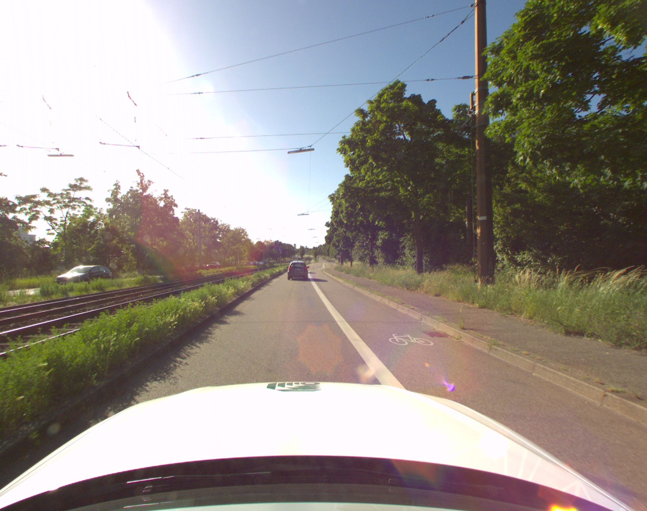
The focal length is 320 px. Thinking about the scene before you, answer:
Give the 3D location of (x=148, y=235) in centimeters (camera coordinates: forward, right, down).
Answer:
(3338, -1916, -211)

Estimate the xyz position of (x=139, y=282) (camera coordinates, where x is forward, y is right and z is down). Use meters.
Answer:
(20.04, -12.13, 1.77)

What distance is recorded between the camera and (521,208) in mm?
15924

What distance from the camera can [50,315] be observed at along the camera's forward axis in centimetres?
803

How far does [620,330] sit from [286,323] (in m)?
6.01

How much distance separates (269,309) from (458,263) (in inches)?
631

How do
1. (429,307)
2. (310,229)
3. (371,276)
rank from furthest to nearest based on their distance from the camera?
1. (310,229)
2. (371,276)
3. (429,307)

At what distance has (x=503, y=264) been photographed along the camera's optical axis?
1852 centimetres

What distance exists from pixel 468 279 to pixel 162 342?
30.7 feet

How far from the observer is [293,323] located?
25.8 ft

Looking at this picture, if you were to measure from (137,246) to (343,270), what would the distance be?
924 inches

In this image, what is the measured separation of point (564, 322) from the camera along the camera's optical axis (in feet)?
22.2

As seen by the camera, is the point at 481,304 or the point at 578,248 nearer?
the point at 481,304

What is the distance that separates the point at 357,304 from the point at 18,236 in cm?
3827

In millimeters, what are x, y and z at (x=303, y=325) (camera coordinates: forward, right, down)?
(7526, -514, 1610)

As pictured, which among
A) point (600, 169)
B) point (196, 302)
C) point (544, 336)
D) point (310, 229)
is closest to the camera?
point (600, 169)

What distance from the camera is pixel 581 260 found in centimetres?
1347

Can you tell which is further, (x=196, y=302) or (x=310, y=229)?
(x=310, y=229)

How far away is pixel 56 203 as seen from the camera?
39725mm

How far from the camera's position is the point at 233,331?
680 centimetres

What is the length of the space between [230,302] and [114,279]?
38.5ft

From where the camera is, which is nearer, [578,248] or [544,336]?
[544,336]

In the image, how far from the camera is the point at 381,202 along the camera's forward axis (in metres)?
14.6
